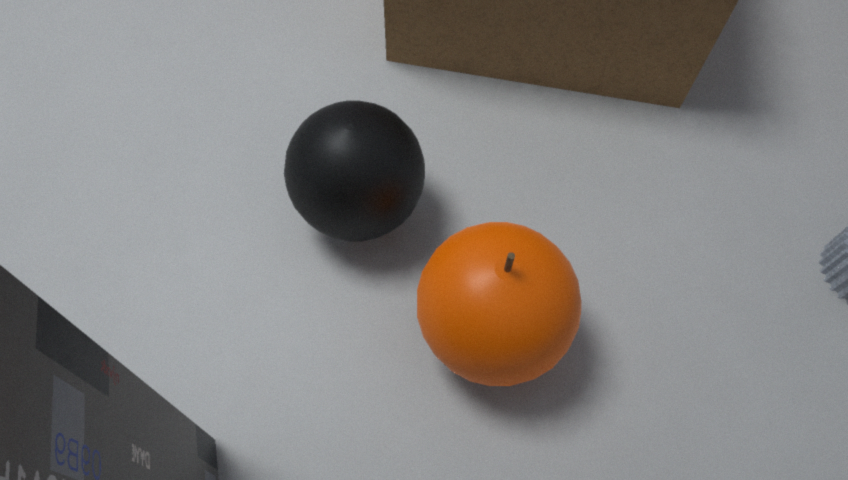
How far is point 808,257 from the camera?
293 mm

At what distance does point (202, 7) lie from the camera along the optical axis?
1.197 ft

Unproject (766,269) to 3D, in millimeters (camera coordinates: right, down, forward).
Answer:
(154, 13, 289)

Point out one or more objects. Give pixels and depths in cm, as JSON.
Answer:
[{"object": "ball", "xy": [354, 170], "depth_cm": 24.6}]

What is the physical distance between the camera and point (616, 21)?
295 millimetres

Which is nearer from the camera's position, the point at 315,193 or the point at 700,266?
the point at 315,193

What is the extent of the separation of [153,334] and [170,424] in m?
0.082

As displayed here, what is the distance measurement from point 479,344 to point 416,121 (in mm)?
145

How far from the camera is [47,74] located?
13.33 inches

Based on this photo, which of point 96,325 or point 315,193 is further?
point 96,325

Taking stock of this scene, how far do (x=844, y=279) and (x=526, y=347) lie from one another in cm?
15.6

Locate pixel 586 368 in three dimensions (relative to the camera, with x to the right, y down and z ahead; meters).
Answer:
(0.067, 0.053, 0.266)

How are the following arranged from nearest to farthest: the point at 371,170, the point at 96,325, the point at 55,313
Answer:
the point at 55,313 → the point at 371,170 → the point at 96,325

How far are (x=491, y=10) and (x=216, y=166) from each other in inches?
5.94

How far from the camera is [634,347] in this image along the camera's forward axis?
27.0 centimetres

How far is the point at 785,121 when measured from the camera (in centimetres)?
33.1

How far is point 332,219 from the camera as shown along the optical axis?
0.838ft

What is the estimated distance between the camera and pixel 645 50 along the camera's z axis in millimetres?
306
